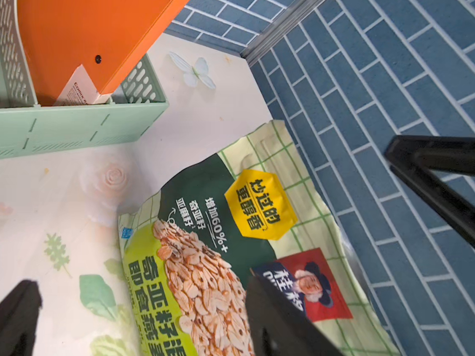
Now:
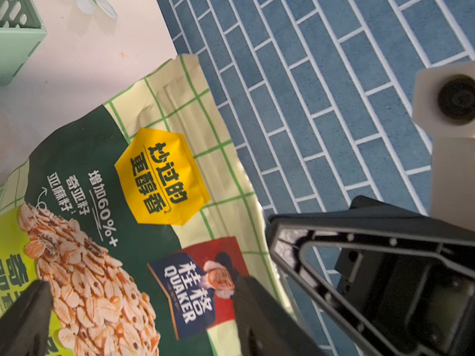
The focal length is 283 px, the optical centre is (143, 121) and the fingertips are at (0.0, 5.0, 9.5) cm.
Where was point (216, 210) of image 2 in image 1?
[302, 228]
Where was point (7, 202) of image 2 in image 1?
[142, 220]
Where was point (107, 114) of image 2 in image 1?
[219, 159]
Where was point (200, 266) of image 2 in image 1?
[292, 273]
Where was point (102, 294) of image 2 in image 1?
[216, 287]
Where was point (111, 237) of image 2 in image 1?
[223, 245]
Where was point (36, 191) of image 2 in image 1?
[167, 210]
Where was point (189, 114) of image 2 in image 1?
[279, 159]
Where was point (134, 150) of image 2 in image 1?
[239, 184]
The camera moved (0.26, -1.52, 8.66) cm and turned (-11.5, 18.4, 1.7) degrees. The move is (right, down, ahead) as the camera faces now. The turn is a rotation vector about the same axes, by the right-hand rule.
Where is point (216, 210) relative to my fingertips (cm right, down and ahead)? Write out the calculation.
Match in image 1: (302, 228)
Lens distortion: small
With the camera's turn undone = (302, 228) rotated by (11.5, -18.4, -1.7) degrees = (195, 156)
Parallax in y = 156 − 210 = -54 px
Pixels from centre = 156 − 121 = 35 px
Depth = (focal length × move down − pixels from centre × move ahead) ÷ parallax = (283 × (-1.52) − 35 × 8.66) ÷ (-54) = (-430.16 − 303.1) ÷ (-54) = -733.26 ÷ (-54) = 13.6 cm
Right of the camera ≈ 3.5 cm
Down from the camera ≈ 4.0 cm
Offset = (right, down, depth) − fingertips = (3.5, 4.0, 13.6) − (0.0, 5.0, 9.5) = (3.5, -1.0, 4.1) cm
Between the fingers? no
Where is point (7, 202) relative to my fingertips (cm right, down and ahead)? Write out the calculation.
Match in image 1: (142, 220)
Lens distortion: small
With the camera's turn undone = (142, 220) rotated by (11.5, -18.4, -1.7) degrees = (52, 164)
Parallax in x = 52 − 7 = 45 px
Pixels from centre = 52 − 143 = -91 px
Depth = (focal length × move right − pixels from centre × move ahead) ÷ parallax = (283 × 0.26 − (-91) × 8.66) ÷ 45 = (73.58 − (-788.06)) ÷ 45 = 861.64 ÷ 45 = 19.1 cm
Right of the camera ≈ -9.2 cm
Down from the camera ≈ 5.1 cm
Offset = (right, down, depth) − fingertips = (-9.2, 5.1, 19.1) − (0.0, 5.0, 9.5) = (-9.2, 0.1, 9.6) cm
Between the fingers? no
